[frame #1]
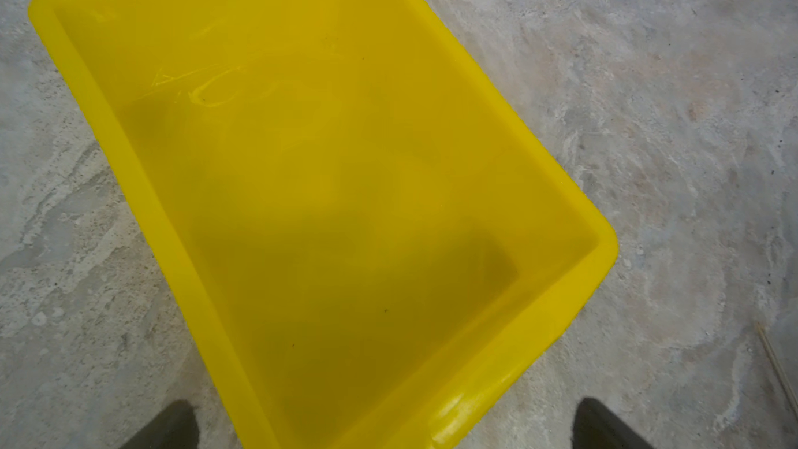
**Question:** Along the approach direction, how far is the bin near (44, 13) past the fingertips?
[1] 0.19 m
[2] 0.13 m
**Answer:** 2

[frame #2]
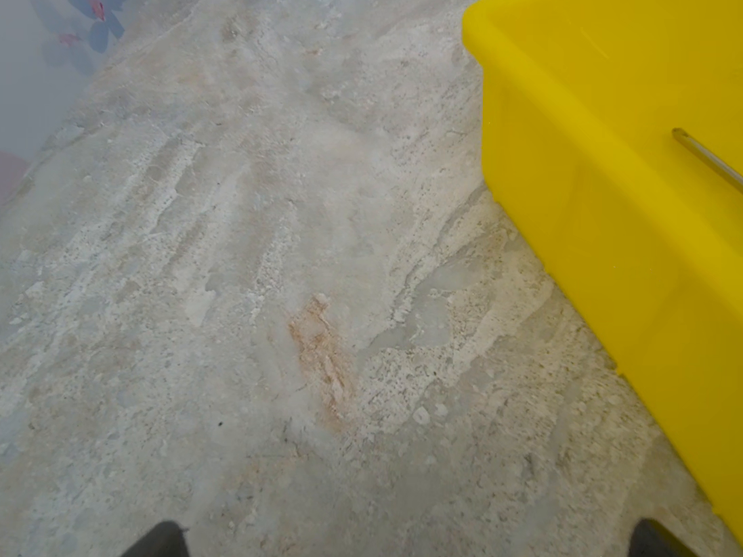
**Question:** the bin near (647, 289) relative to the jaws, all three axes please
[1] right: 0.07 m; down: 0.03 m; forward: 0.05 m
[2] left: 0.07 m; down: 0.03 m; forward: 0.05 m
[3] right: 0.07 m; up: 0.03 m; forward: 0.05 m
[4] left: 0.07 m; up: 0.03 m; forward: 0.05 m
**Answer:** 3

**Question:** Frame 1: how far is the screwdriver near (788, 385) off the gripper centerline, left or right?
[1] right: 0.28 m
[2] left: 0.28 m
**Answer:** 1

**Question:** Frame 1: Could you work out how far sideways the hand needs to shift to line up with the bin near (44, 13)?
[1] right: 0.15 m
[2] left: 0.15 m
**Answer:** 2

